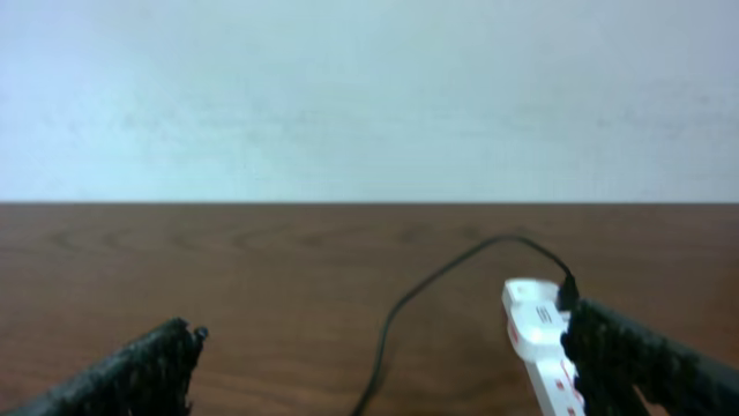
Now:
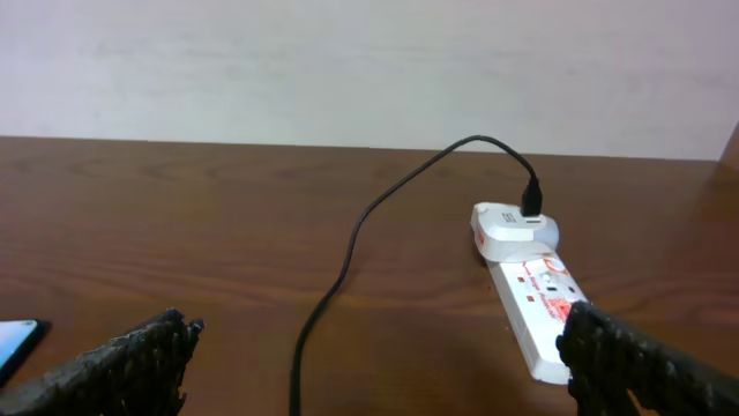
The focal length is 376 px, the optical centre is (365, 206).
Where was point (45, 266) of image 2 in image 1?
[89, 362]
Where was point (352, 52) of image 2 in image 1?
[375, 116]
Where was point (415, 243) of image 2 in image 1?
[446, 328]
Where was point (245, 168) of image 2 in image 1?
[273, 234]
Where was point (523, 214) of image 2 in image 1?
[559, 308]
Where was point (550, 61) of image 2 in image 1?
[579, 117]
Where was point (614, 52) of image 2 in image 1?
[648, 105]
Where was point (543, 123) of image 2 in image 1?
[574, 175]
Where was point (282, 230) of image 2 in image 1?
[312, 314]
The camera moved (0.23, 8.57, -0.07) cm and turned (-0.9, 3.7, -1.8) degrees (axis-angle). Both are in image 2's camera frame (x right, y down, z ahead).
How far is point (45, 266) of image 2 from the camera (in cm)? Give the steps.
In image 1: (89, 362)
Lens distortion: small
Without the rotation = (89, 362) rotated by (0.9, -3.7, 1.8) degrees = (47, 354)
Disparity in y = 354 - 266 = 88 px
Pixels from centre = 354 - 206 = 148 px
Depth = (focal length * move down - pixels from centre * move ahead) / disparity = (376 * 8.57 - 148 * (-0.07)) / 88 = (3222.32 - (-10.36)) / 88 = 3232.68 / 88 = 36.7 cm
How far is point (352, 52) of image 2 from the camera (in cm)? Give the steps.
In image 1: (375, 116)
Lens distortion: small
Without the rotation = (375, 116) rotated by (0.9, -3.7, 1.8) degrees = (354, 110)
Disparity in y = 110 - 52 = 58 px
Pixels from centre = 110 - 206 = -96 px
Depth = (focal length * move down - pixels from centre * move ahead) / disparity = (376 * 8.57 - (-96) * (-0.07)) / 58 = (3222.32 - 6.72) / 58 = 3215.6 / 58 = 55.4 cm
